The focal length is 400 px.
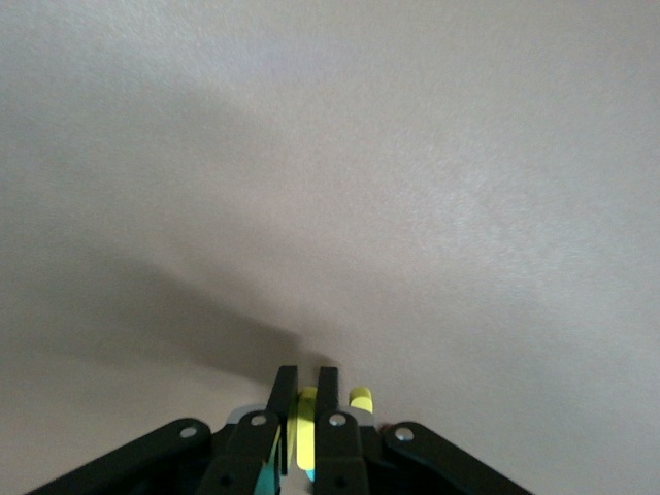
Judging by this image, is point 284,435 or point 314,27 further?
point 314,27

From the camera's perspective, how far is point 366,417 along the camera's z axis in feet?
0.43

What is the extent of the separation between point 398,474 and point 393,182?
0.11 meters

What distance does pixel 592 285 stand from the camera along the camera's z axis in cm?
18.1

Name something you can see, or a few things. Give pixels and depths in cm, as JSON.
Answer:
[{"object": "yellow letter", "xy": [305, 417], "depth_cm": 14.9}]

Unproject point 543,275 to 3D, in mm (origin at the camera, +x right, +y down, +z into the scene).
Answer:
(94, 11, 178)

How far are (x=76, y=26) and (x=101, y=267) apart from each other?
9.0 centimetres

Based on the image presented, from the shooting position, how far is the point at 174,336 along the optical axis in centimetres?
17.0

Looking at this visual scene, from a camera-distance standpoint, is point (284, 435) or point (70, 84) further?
point (70, 84)

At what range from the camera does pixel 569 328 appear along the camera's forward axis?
0.18 m

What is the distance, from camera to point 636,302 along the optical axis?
0.18m

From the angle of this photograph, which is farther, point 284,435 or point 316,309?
point 316,309

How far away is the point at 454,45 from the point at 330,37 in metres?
0.05

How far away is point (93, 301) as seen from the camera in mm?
164

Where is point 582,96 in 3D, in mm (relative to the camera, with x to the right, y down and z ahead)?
(102, -64, 162)

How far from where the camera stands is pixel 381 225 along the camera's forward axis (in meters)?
0.17

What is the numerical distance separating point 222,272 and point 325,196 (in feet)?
0.17

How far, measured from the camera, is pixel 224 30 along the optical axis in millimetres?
147
